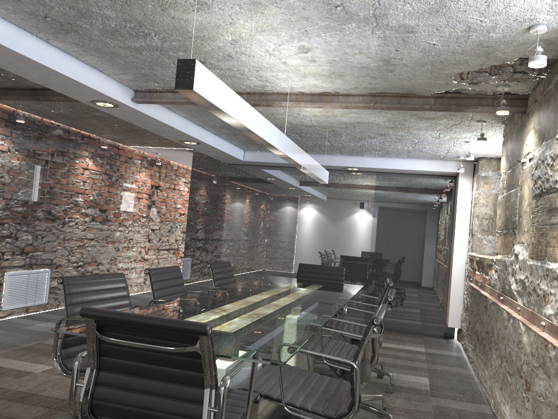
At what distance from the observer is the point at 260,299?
3.26 m

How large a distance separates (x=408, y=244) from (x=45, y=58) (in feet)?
15.8

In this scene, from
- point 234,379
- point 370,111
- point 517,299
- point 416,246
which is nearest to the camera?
point 234,379

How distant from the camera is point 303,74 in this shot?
3.30m

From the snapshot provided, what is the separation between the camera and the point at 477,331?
4.70 m

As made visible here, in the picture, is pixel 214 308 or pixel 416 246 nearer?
pixel 214 308

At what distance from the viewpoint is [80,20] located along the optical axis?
2.72m

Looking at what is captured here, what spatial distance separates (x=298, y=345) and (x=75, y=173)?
3.60 metres

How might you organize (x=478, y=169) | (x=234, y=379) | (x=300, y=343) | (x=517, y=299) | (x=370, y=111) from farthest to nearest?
(x=478, y=169) > (x=370, y=111) > (x=517, y=299) > (x=234, y=379) > (x=300, y=343)

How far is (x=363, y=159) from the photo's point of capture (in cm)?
641

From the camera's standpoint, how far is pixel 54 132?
15.0 feet

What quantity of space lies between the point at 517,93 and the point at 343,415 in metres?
2.36

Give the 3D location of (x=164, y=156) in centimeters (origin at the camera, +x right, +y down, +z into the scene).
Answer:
(-145, -67, 659)

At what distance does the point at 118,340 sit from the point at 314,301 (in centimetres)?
182

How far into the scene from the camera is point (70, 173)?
190 inches

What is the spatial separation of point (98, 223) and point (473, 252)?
13.2 ft

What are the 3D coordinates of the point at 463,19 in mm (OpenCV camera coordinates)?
(819, -840, 2302)

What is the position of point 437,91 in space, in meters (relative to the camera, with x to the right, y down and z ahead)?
(1.04, -0.78, 3.41)

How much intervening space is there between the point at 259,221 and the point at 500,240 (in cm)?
373

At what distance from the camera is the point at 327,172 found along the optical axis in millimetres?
4838

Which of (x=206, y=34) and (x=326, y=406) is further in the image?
(x=206, y=34)

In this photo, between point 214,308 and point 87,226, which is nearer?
point 214,308

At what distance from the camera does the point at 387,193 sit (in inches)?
264
